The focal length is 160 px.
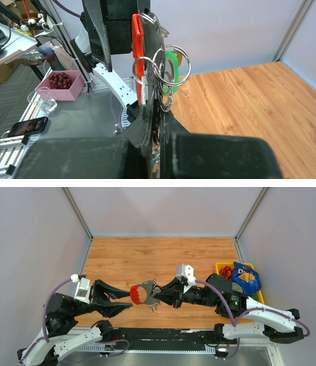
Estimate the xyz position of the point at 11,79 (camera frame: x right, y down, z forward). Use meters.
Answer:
(-2.126, -0.126, 2.327)

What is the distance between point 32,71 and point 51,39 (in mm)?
2361

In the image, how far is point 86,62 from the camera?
0.548 m

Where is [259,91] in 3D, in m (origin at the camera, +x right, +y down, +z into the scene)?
(0.461, 0.012, 0.707)

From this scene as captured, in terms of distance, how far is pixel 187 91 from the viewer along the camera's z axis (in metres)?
0.746

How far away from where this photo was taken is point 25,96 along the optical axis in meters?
2.045

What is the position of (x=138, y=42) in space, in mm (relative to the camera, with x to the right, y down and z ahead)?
(-15, -40, 139)

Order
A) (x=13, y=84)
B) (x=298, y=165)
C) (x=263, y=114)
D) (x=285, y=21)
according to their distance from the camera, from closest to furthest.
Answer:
1. (x=298, y=165)
2. (x=263, y=114)
3. (x=285, y=21)
4. (x=13, y=84)

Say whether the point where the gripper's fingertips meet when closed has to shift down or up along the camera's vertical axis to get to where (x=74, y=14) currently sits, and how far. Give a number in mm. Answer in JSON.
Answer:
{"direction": "up", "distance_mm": 293}

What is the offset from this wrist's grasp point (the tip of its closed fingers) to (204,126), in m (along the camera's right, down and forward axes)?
(0.190, 0.129, 0.463)

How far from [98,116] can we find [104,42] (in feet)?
1.867

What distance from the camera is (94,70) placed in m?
0.555

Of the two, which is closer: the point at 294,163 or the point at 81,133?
the point at 294,163

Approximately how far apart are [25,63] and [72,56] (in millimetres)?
1006

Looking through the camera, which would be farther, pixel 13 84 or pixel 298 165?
pixel 13 84

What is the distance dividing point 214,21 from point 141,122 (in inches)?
28.44

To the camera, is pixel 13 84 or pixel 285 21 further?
pixel 13 84

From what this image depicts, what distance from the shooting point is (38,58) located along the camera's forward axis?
1111 mm

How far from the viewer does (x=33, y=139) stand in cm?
63.8

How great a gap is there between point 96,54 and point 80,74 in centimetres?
60.1

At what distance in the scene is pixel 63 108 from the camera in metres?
0.740

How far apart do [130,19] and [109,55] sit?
83mm

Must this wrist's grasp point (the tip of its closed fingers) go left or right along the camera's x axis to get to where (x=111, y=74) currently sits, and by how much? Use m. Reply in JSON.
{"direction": "left", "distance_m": 0.149}

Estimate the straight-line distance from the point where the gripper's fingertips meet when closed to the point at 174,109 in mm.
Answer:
543

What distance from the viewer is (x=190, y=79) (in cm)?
79.8

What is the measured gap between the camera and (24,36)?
0.429 meters

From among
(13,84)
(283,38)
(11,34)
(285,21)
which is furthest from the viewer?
(13,84)
